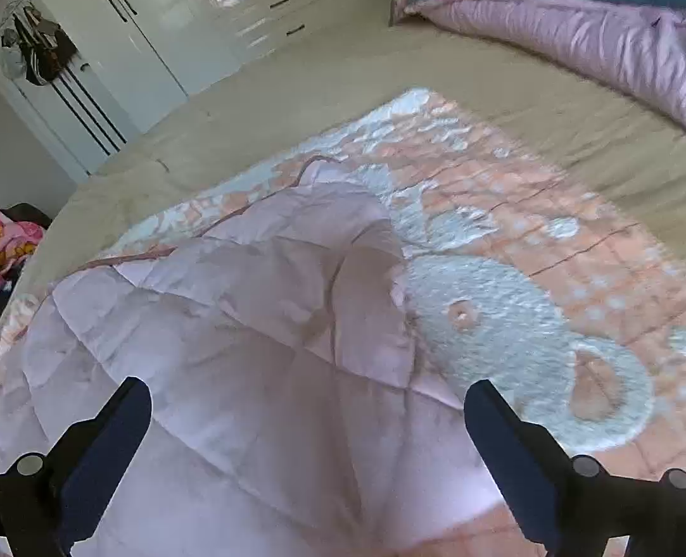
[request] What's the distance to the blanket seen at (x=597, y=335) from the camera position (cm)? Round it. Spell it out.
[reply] twenty-one centimetres
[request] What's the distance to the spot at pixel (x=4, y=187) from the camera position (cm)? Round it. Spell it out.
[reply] one hundred eighty-seven centimetres
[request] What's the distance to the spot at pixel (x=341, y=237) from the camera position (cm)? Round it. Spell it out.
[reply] twenty-five centimetres
